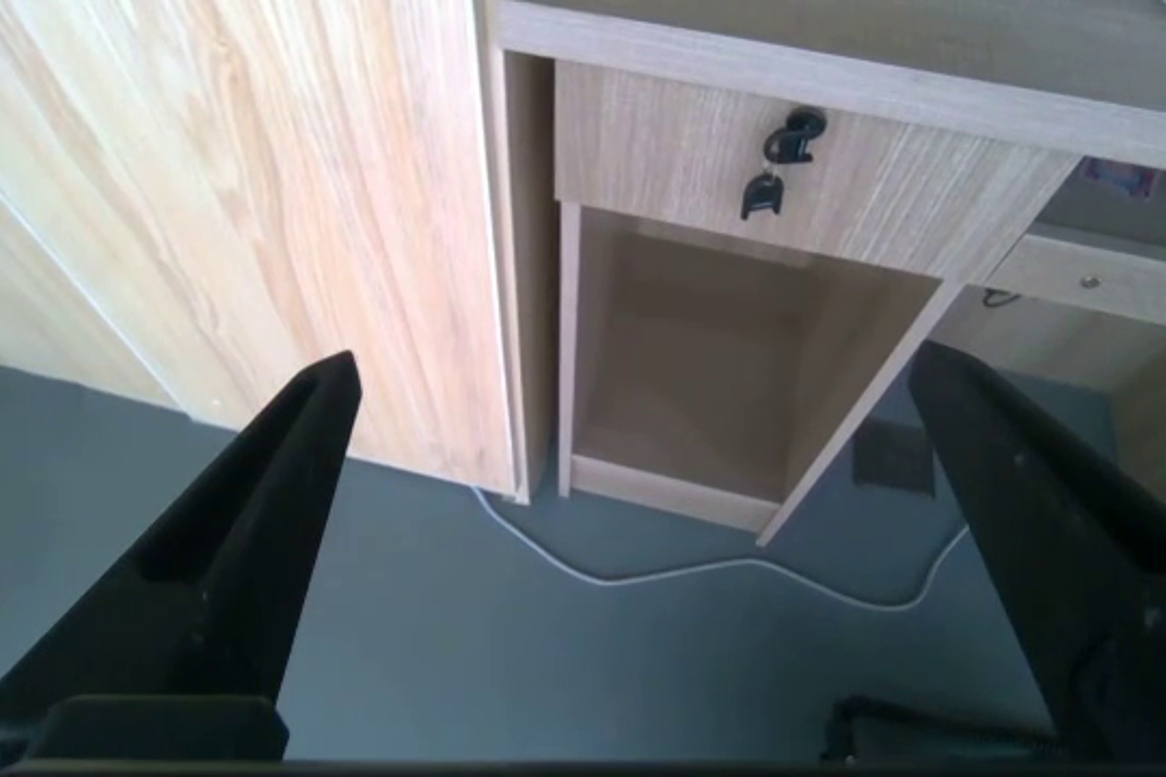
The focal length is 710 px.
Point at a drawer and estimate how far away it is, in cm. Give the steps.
Pixel: (914, 197)
Opposite edges: (558, 130), (1031, 220)
Span in pixels = sqrt((1031 - 558)^2 + (220 - 130)^2) = 481 px
Real span ≈ 30.2 cm
Depth = focal length * real span / span in pixels = 710 * 30.2 / 481 = 44.6 cm
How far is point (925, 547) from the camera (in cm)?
100.6
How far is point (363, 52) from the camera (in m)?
0.40
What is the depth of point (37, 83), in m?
0.48
